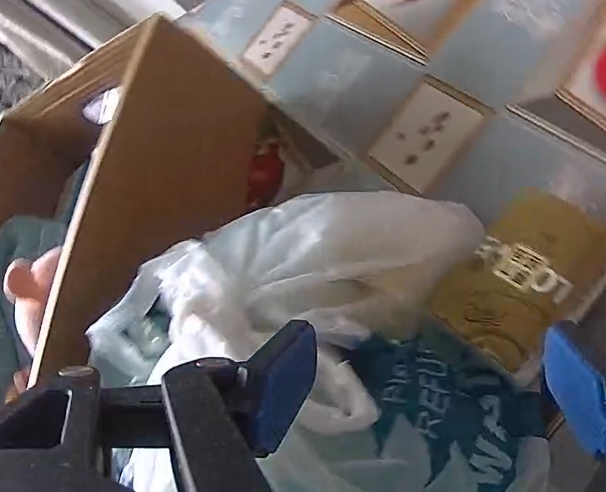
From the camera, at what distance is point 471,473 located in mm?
232

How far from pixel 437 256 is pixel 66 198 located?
44.8 cm

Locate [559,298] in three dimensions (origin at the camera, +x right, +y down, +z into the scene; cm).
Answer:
(10.1, 2.2, 23.5)

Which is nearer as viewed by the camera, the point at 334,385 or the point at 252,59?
the point at 334,385

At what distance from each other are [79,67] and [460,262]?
1.217ft

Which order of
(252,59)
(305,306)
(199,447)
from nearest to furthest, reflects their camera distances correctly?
(199,447) → (305,306) → (252,59)

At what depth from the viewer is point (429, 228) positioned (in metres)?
0.290

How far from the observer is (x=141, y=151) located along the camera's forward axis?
0.389m

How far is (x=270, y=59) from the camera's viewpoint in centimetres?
51.5

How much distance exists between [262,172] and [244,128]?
36 mm

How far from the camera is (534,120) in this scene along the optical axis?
0.316 metres

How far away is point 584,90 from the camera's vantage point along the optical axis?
30.1 centimetres

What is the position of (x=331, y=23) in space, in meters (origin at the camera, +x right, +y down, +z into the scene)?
(0.019, -0.176, 0.477)

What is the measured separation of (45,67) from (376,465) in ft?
6.276

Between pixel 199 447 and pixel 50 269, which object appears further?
pixel 50 269

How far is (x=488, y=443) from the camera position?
0.237 metres

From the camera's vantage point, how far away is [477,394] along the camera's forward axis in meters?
0.244

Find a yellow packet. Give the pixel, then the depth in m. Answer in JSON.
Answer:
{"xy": [528, 281], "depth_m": 0.244}
